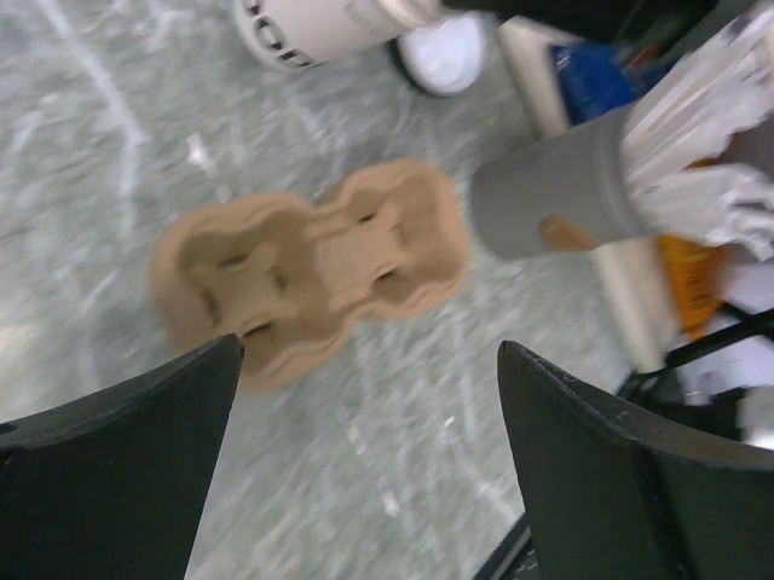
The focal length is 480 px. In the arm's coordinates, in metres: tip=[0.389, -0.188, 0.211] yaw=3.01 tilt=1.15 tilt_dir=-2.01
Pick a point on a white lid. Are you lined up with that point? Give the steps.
White lid: at (442, 54)
Going straight down, the gripper lands at: (209, 361)
Gap right in the picture: about 0.174 m
Gap up in the picture: about 0.280 m
Picture right, in the arm's axes = (cos(yaw), sin(yaw)) = (cos(3.01), sin(3.01)) = (-0.991, 0.131)
Picture up, in the arm's axes = (-sin(yaw), cos(yaw)) = (-0.131, -0.991)
Move = gap right * picture right + gap up * picture up = 0.174 * (-0.991, 0.131) + 0.280 * (-0.131, -0.991) = (-0.209, -0.255) m
New position = tip + move = (0.389, -0.188) + (-0.209, -0.255) = (0.180, -0.443) m
Distance to move = sqrt((-0.209)^2 + (-0.255)^2) = 0.330 m
Lined up (within 0.02 m)? 0.330 >= 0.02, so no
